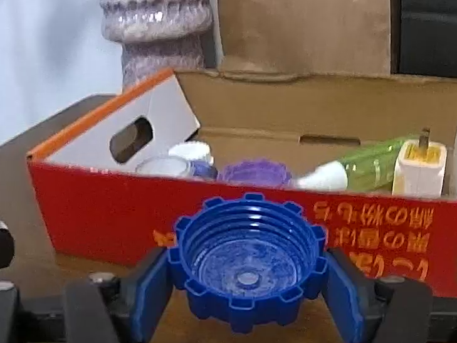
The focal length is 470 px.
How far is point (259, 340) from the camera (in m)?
0.22
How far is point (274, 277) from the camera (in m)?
0.14
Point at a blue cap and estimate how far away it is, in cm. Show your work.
Pixel: (247, 259)
Edge pixels: (170, 266), (326, 259)
Size in pixels = sqrt((326 - 170)^2 + (266 - 259)^2) = 156 px
True size: about 4.5 cm
Depth = focal length * true size / size in pixels = 470 * 4.5 / 156 = 13.6 cm
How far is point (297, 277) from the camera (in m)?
0.14
